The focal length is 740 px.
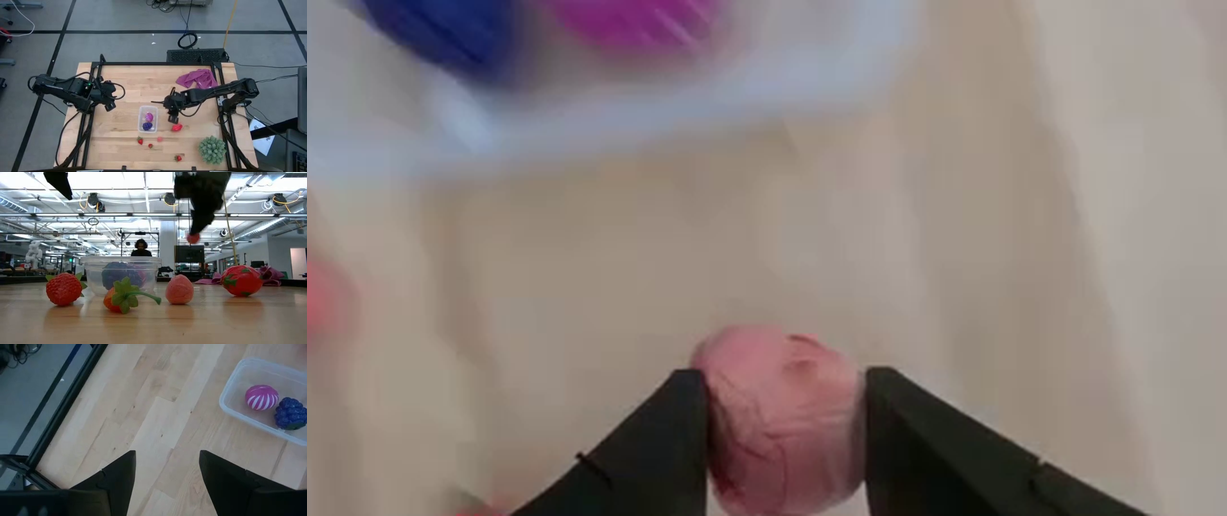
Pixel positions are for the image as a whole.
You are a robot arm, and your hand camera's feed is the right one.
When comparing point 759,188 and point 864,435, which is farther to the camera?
point 759,188

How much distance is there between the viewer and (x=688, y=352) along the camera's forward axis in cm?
22.1

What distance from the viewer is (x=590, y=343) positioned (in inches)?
8.75

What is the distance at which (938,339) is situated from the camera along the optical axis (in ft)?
0.722

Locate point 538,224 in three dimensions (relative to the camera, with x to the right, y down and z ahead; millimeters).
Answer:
(-72, -11, 225)

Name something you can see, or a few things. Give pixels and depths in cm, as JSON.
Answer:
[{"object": "small pink fruit", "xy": [780, 422], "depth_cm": 9.7}]

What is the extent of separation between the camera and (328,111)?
228 millimetres

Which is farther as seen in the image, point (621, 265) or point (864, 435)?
point (621, 265)

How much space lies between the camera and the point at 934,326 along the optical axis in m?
0.220

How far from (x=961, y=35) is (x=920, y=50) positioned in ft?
0.042

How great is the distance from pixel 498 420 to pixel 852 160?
0.136 m

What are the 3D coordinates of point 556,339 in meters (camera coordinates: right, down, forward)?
(-0.066, 0.025, 0.222)

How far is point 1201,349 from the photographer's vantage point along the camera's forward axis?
21.8 centimetres

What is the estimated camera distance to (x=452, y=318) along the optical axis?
223mm

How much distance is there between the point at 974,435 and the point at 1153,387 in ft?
0.533

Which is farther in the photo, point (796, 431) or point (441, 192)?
point (441, 192)

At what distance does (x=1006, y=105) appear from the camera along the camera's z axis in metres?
0.224
